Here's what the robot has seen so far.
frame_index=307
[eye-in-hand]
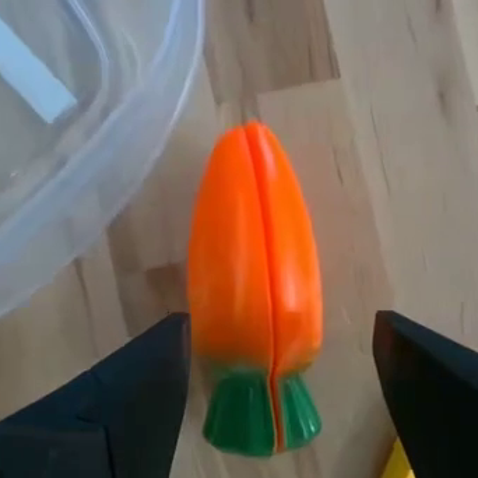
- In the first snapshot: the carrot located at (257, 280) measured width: 3.6 centimeters.
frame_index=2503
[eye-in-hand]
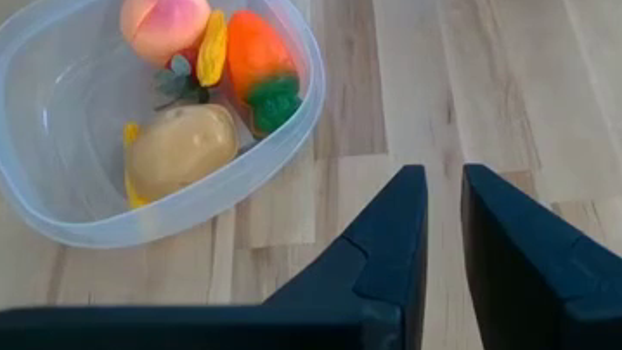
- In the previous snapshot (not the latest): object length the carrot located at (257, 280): 8.9 centimeters.
